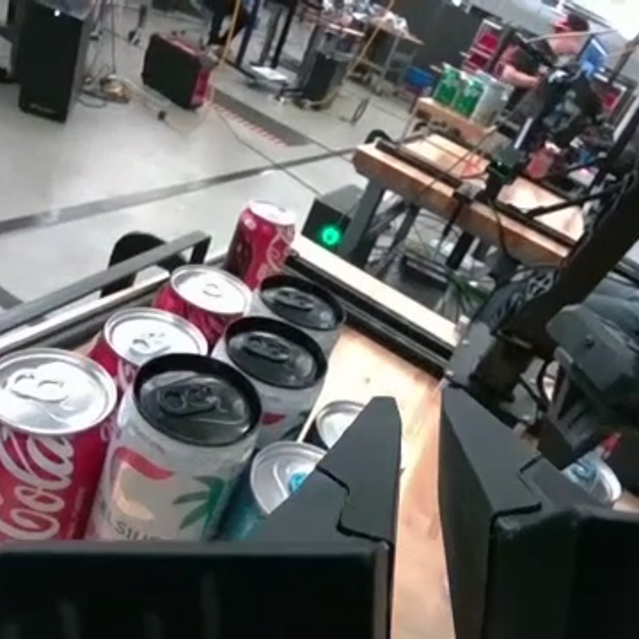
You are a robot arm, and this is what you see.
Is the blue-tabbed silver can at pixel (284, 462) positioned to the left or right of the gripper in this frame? left
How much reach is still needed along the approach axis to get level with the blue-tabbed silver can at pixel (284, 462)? 4.8 inches
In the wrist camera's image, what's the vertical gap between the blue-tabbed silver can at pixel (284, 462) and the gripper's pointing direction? 3.5 inches down
